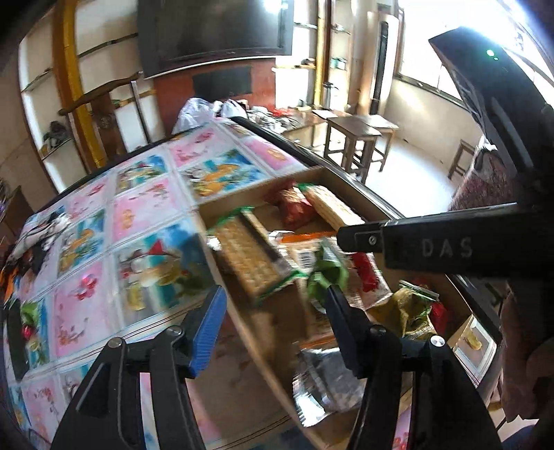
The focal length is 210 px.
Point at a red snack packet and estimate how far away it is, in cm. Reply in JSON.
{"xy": [297, 211], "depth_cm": 26.6}
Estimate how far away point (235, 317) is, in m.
0.167
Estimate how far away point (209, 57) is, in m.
1.040
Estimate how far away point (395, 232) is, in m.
0.068
